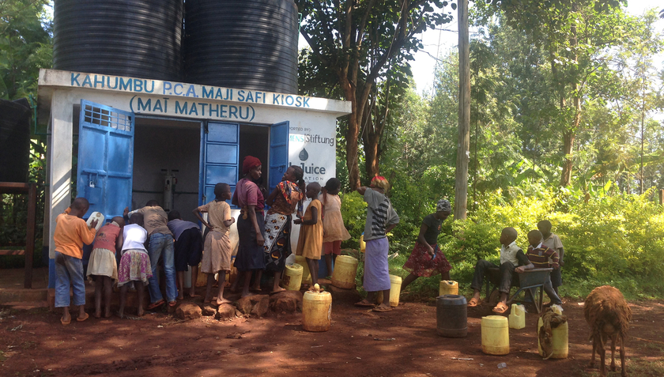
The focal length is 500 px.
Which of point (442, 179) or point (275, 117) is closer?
point (275, 117)

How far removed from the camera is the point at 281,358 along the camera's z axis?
15.6 ft

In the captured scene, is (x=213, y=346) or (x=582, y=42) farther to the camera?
(x=582, y=42)

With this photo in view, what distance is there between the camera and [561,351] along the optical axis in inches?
186

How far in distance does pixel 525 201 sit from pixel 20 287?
8.70 meters

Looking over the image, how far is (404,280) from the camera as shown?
7320 mm

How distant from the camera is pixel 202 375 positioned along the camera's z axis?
13.8ft

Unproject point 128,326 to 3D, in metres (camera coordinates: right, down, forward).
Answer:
(-2.38, 1.62, 5.86)

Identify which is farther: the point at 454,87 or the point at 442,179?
the point at 454,87

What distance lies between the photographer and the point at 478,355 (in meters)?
4.86

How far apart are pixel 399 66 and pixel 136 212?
8532mm

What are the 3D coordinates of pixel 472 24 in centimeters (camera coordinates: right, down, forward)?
(503, -586, 1797)

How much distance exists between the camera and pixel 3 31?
1455cm

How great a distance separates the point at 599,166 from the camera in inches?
767

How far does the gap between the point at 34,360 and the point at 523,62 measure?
2645 centimetres

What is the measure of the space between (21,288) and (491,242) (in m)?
7.11

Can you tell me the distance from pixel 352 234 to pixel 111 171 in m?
5.34

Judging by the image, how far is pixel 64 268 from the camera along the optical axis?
586cm

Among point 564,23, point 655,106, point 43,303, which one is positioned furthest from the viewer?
point 655,106

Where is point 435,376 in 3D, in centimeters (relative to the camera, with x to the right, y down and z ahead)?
(87, 158, 422)

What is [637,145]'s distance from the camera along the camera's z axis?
26.2 m

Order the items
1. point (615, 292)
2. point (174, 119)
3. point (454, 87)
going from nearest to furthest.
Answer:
point (615, 292) < point (174, 119) < point (454, 87)

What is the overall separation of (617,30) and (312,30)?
798 cm
